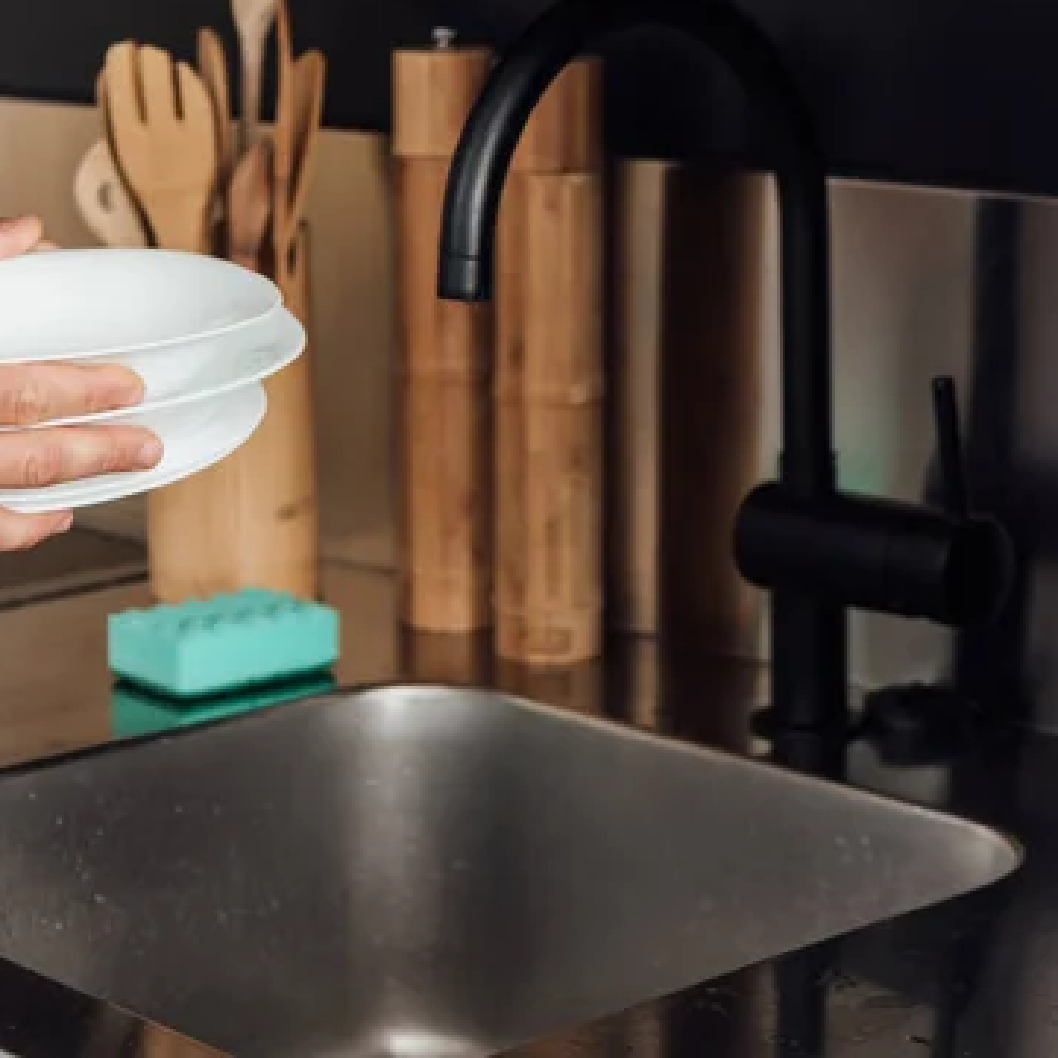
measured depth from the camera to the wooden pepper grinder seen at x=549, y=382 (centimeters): 212
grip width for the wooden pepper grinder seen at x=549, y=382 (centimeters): 5
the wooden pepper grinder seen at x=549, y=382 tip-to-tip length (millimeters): 264
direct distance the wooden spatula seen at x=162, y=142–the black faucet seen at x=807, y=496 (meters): 0.37
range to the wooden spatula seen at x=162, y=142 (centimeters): 219
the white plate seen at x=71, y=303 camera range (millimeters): 1863
